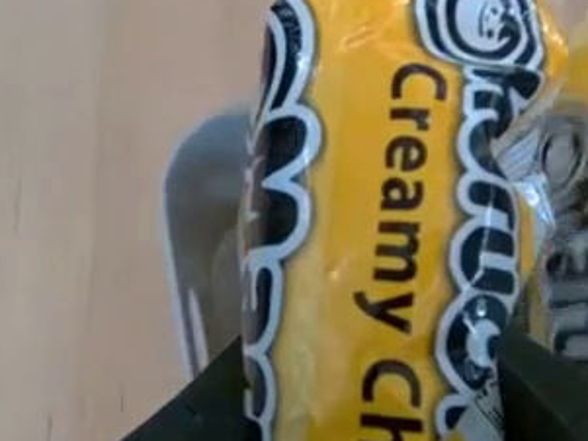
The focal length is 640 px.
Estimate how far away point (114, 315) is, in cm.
22.7
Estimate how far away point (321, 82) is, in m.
0.07
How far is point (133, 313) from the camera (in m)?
0.23
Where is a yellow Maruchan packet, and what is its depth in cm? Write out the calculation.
Pixel: (415, 49)
Edge pixels: (243, 237), (531, 260)
Apparent size = √((531 − 243)² + (260 − 237)²) = 289 px
Physical size ≈ 3.4 cm
Distance from the camera = focal length × physical size ÷ apparent size = 640 × 3.4 ÷ 289 = 7.5 cm
